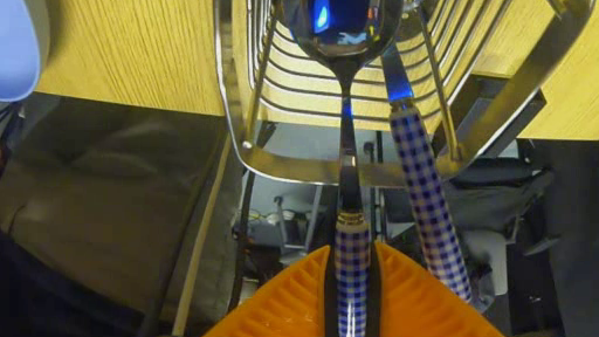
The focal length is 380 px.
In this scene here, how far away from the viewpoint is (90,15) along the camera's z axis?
0.706 feet

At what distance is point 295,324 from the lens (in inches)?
3.94

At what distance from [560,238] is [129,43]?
118.7 centimetres

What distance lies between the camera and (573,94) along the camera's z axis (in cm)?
25.0

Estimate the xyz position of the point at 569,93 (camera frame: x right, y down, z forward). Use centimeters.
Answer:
(21.7, -6.1, 24.9)

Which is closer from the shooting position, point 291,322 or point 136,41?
point 291,322

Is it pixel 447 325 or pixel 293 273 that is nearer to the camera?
pixel 447 325

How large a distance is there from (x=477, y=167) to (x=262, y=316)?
1.043m

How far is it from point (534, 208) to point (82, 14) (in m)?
1.283

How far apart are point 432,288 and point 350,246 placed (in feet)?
0.103

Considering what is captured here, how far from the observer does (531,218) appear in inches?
42.50

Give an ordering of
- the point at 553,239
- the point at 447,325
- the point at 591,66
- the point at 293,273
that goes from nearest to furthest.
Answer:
the point at 447,325 < the point at 293,273 < the point at 591,66 < the point at 553,239

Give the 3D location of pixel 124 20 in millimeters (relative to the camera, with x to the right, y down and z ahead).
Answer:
(-121, -105, 219)

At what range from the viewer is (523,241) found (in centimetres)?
107.3

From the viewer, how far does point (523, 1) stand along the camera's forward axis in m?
0.178

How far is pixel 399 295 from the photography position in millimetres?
110

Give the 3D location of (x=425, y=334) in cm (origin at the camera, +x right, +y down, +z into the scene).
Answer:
(3.0, 5.2, 8.9)

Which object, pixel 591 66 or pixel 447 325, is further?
pixel 591 66

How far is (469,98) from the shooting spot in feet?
0.855

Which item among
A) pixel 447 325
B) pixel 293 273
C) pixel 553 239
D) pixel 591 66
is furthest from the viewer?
pixel 553 239

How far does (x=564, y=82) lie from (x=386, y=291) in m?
0.247

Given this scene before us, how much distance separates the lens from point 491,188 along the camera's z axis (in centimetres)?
101.3

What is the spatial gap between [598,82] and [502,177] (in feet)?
2.791
